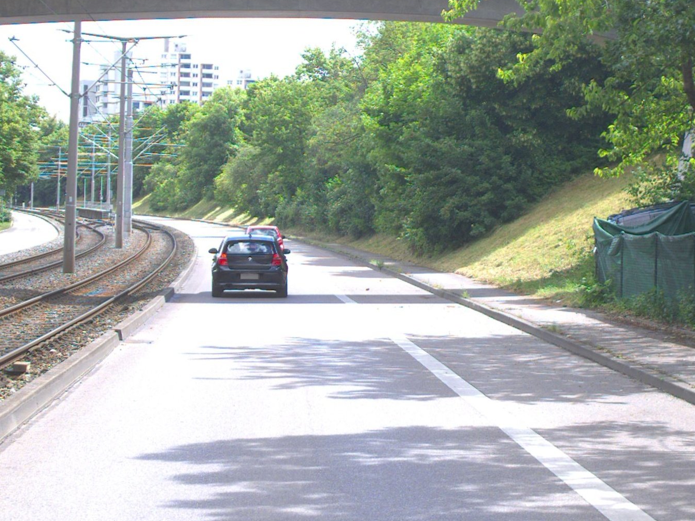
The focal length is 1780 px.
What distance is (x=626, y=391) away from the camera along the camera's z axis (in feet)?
59.2

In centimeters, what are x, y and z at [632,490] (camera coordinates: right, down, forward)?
(177, 142, 1106)

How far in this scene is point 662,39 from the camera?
67.2 feet

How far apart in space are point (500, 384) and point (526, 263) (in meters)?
31.6

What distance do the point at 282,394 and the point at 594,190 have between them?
1588 inches

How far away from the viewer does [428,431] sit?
1436 cm

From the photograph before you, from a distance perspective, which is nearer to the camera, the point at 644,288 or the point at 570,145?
the point at 644,288

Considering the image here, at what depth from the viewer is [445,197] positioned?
2324 inches

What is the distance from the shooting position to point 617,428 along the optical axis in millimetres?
14758

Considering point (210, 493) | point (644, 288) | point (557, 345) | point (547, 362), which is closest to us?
point (210, 493)

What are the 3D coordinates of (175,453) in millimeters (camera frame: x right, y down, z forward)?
(-1252, 1405, 12957)

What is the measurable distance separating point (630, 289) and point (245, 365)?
11115 millimetres

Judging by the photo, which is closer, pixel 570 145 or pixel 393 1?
pixel 393 1

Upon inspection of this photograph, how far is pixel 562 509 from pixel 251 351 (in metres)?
13.4

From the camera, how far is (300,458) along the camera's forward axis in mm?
12549

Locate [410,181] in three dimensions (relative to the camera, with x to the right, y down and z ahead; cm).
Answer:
(253, -314, 7111)

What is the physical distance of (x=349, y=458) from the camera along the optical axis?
41.6 feet

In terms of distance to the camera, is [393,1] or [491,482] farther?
[393,1]

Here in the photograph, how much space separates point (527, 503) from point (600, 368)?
1083 centimetres

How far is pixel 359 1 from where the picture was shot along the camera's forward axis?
41500mm

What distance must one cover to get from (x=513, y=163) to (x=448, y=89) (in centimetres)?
471

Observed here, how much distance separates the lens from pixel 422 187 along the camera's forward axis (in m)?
71.1

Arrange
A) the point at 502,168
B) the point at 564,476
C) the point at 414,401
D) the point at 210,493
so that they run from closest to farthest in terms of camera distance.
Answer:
1. the point at 210,493
2. the point at 564,476
3. the point at 414,401
4. the point at 502,168
